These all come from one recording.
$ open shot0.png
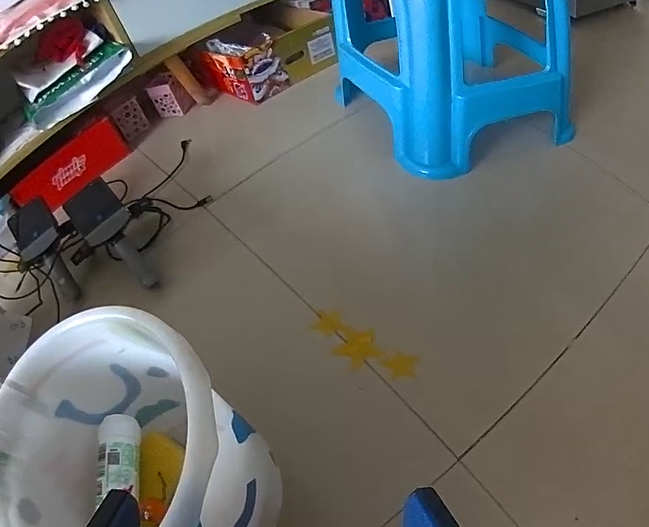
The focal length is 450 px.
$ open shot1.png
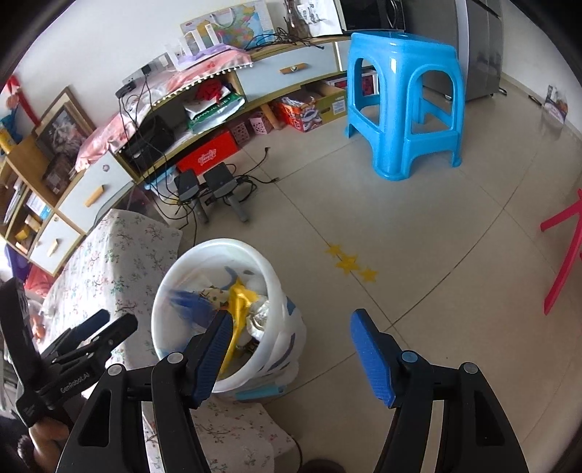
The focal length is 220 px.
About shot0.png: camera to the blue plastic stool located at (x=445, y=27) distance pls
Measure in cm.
58.0 cm
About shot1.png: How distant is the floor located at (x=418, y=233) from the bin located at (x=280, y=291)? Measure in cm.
49.9 cm
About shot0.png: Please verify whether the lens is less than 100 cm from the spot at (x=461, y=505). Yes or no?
yes
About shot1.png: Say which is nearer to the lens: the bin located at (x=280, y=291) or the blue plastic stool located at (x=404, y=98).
the bin
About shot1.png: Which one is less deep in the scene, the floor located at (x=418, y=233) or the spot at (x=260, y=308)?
the spot at (x=260, y=308)
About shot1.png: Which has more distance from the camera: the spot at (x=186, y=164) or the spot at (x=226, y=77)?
the spot at (x=186, y=164)
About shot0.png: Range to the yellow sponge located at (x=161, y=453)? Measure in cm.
32.7 cm
